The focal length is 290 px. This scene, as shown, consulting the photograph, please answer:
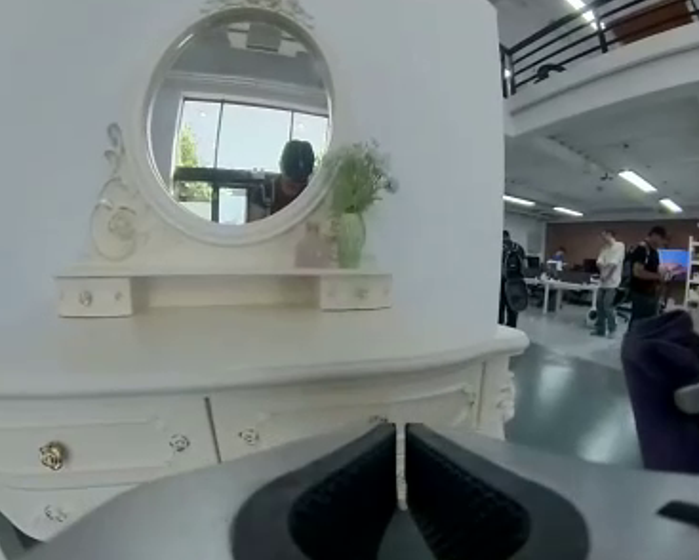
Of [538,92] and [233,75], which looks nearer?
[233,75]

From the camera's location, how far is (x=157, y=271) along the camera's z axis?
0.527 m

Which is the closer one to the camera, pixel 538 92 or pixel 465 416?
pixel 465 416

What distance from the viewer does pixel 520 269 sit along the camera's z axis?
3.773 meters

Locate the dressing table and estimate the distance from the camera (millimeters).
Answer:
[202, 381], 289 millimeters

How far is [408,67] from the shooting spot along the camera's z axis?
2.506 ft

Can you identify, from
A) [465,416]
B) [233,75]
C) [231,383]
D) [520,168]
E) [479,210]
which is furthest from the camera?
[520,168]

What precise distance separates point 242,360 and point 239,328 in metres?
0.149

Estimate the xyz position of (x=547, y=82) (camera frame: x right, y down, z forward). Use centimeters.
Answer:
(210.0, -221.3, 230.2)

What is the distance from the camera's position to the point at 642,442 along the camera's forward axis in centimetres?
14.4

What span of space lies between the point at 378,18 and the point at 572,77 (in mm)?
2790

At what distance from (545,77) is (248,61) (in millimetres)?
3956

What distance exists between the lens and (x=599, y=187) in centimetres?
404.0

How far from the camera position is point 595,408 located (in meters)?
1.383

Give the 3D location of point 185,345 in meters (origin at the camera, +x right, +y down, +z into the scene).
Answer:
(-0.227, 0.089, 0.372)

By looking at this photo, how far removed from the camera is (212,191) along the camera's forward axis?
66.0 centimetres

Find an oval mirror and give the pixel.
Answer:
(240, 138)

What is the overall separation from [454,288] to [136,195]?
3.032ft

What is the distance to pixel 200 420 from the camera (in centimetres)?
31.1
